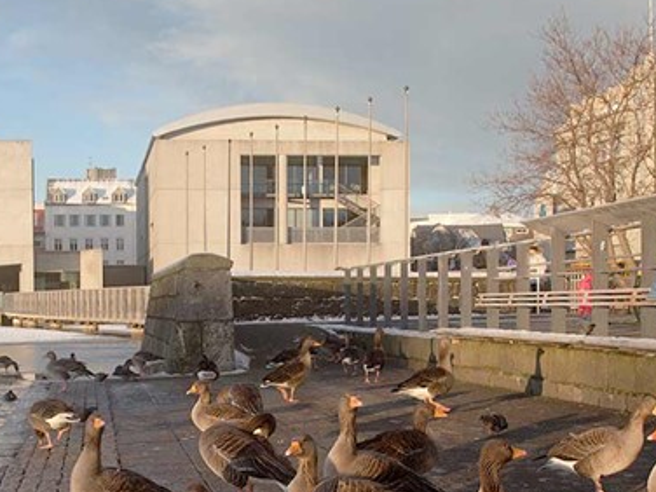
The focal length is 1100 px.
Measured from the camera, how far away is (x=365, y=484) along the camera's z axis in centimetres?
741

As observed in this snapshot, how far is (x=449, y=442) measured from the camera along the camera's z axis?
1355 centimetres

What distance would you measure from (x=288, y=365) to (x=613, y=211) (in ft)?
19.3

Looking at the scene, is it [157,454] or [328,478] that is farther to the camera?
[157,454]

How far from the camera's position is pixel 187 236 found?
70.3 metres

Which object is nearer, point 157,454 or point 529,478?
point 529,478

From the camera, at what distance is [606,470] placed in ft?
30.5

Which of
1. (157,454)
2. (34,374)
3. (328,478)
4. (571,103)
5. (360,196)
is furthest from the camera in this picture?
(360,196)

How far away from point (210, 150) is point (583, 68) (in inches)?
1295

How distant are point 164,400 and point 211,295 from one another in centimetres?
621

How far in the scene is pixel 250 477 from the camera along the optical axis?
982cm

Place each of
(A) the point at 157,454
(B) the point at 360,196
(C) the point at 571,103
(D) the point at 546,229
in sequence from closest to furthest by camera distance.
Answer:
(A) the point at 157,454, (D) the point at 546,229, (C) the point at 571,103, (B) the point at 360,196

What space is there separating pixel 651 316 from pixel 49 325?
5412 centimetres

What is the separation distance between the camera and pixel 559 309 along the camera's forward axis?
58.7 ft

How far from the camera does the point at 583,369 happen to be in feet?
53.3

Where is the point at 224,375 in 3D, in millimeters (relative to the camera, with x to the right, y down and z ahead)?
(-2423, 3028, 25333)

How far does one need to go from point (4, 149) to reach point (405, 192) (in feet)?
85.9

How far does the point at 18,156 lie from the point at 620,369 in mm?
60045

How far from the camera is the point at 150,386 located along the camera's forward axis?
23.4 m

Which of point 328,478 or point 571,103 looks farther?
point 571,103

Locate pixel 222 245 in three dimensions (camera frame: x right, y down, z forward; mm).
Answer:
(-6871, -22, 71061)

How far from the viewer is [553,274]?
17.9m

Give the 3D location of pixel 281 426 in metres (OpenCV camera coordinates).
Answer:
(-0.65, 2.55, 15.37)
